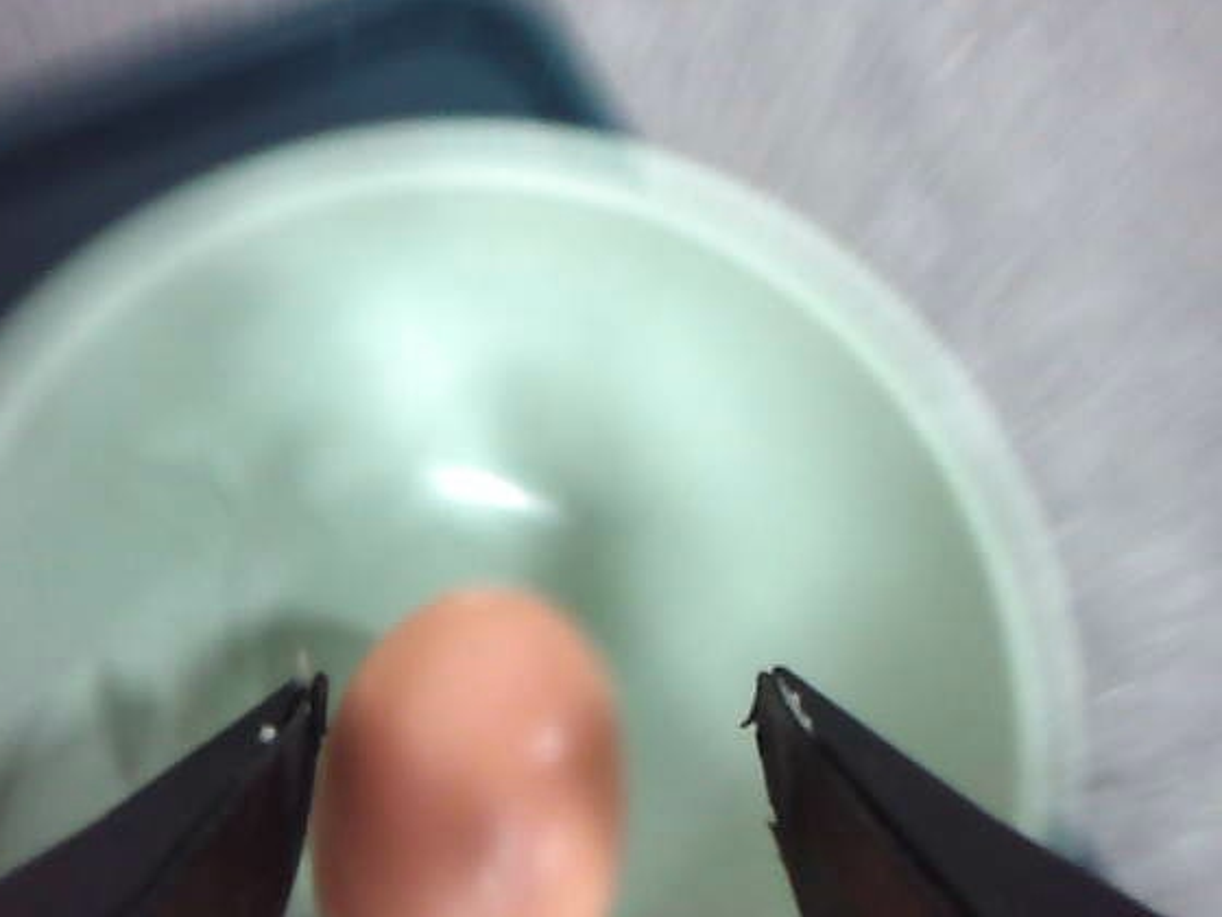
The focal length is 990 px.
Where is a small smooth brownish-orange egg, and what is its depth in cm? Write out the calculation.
Pixel: (468, 793)
Opposite edges: (317, 789), (623, 789)
Apparent span = 623 - 317 = 306 px
Physical span ≈ 3.6 cm
Distance = focal length * physical span / apparent span = 990 * 3.6 / 306 = 11.6 cm
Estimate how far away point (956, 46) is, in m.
0.251
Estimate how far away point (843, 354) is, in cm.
14.4
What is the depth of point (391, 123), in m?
0.203
